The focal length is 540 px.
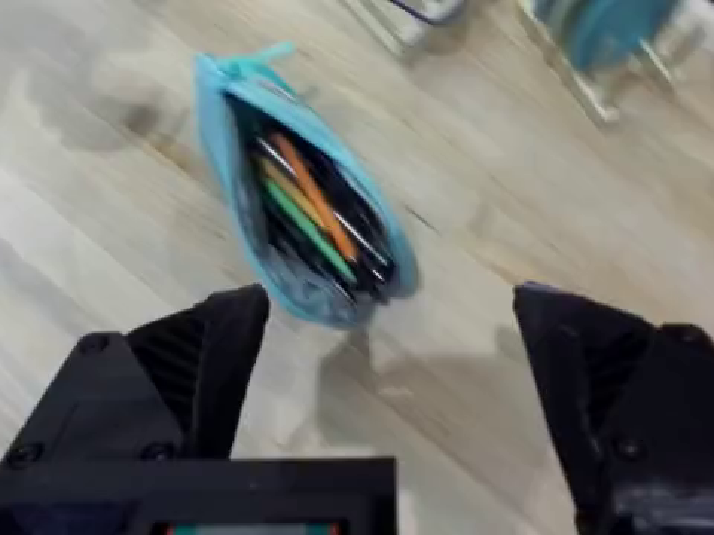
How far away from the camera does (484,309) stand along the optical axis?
43.2 cm

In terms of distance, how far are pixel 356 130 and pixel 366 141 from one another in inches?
0.55

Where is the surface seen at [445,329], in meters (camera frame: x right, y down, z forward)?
(0.071, 0.049, 0.432)

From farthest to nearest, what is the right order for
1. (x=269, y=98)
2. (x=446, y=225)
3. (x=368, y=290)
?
(x=446, y=225) > (x=368, y=290) > (x=269, y=98)

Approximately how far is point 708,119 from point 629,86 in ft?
0.237

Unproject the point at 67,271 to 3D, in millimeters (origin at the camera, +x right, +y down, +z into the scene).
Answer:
(-235, 3, 458)

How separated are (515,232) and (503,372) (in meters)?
0.114

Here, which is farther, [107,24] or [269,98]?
[107,24]

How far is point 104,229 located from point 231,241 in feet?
0.346

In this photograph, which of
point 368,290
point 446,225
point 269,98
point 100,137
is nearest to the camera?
point 269,98

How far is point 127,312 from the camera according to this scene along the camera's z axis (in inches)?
17.72

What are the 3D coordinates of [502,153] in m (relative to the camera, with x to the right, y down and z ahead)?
(0.123, -0.096, 0.452)

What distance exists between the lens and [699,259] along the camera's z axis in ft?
1.403

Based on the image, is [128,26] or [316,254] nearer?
[316,254]

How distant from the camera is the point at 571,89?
17.88 inches

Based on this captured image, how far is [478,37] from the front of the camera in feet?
1.539

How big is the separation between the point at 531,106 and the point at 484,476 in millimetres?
306

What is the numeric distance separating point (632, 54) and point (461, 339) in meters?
0.283

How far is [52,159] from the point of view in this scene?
1.556 feet

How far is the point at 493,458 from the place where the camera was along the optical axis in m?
0.414

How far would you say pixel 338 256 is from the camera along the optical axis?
16.10 inches

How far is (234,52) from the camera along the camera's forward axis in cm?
48.0
